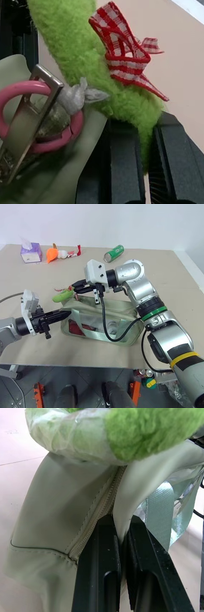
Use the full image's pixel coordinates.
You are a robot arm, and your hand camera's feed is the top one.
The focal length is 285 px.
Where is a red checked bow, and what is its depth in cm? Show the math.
Pixel: (126, 53)
Edges: (112, 2), (147, 90)
Span in the image = sqrt((147 - 112)^2 + (90 - 2)^2) = 95 px
Physical span ≈ 2.6 cm
Depth = focal length * physical span / span in the image = 285 * 2.6 / 95 = 7.8 cm
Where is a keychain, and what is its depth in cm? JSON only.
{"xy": [73, 38], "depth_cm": 7.5}
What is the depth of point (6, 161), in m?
0.079
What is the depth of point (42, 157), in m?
0.091
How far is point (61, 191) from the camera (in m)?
0.091
